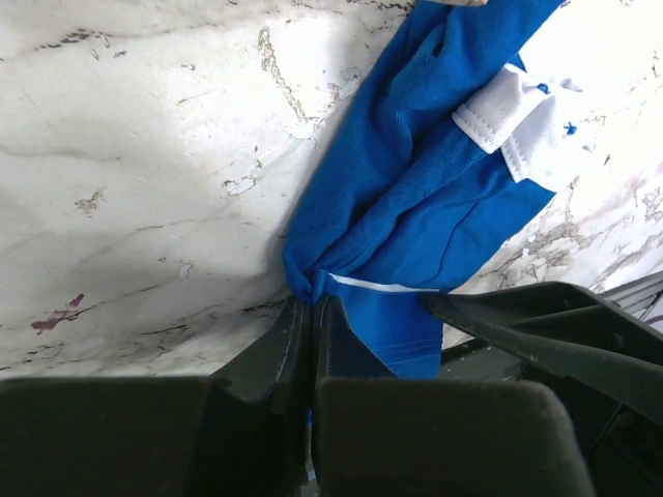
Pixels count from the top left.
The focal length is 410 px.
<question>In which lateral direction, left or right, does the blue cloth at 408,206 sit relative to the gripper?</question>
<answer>To center on the blue cloth at 408,206, the arm must translate right.</answer>
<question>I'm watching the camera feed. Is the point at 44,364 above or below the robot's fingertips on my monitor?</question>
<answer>The point at 44,364 appears below the robot's fingertips in the image.</answer>
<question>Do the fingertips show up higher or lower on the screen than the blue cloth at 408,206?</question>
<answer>The fingertips are lower in the camera image.</answer>
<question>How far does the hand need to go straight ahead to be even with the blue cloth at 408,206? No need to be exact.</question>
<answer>For the fingertips to be even with the blue cloth at 408,206, the arm must advance 2 cm.</answer>
